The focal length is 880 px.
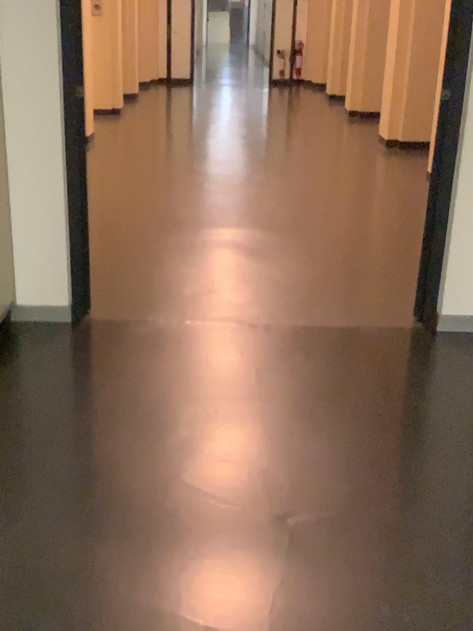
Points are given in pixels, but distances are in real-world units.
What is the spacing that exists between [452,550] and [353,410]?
95 centimetres

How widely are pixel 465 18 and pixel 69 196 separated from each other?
1.92 metres

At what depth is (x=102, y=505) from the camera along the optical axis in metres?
2.67

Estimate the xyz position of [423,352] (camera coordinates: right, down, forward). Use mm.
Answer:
(830, 168, 3978)

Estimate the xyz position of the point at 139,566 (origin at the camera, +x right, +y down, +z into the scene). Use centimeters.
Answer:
(-26, 69, 237)

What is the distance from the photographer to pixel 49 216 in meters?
4.14

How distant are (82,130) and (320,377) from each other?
158 centimetres

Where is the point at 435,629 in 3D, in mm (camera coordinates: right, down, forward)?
(491, 773, 2185)

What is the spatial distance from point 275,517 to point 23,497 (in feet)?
2.56

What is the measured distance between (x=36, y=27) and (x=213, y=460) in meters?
2.21

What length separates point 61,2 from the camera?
3.87 metres

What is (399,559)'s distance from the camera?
2.46 metres

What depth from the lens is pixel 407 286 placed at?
4.83 metres

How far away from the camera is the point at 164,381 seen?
11.8ft

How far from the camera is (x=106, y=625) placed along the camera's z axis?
7.01ft

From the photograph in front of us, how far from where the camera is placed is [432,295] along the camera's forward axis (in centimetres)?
429

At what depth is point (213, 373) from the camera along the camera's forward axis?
12.1 feet
